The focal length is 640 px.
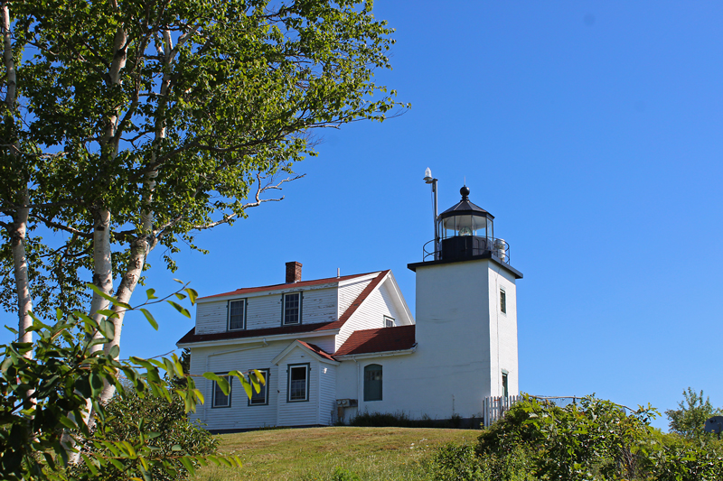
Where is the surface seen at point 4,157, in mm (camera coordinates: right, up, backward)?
(-6296, 1465, -11344)

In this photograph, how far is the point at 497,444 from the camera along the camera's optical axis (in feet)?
41.6

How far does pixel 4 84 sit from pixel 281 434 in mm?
12926

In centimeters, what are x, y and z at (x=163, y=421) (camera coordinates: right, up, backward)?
(-281, -257, -912)

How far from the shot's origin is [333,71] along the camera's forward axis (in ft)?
46.7

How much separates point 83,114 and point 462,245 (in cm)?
1616

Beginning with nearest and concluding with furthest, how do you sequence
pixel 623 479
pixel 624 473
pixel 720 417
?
pixel 623 479, pixel 624 473, pixel 720 417

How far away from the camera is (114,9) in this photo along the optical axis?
12.0m

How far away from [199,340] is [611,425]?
24.6m

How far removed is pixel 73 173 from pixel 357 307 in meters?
17.5

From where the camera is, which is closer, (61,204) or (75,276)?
(61,204)

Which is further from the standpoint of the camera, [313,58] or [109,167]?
[313,58]

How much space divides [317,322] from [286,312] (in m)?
1.67

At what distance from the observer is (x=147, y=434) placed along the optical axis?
129 inches

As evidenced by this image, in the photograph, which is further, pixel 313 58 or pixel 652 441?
pixel 313 58

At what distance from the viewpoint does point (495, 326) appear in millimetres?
24125

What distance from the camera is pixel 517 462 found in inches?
388

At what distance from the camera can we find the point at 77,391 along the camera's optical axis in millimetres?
2355

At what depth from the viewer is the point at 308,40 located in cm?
1391

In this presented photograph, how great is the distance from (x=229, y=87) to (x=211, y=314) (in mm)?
19045

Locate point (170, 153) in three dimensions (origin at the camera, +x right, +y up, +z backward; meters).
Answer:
(-3.62, 1.64, -12.20)

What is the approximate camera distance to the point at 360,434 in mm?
19109

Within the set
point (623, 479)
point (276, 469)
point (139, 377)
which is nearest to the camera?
point (139, 377)
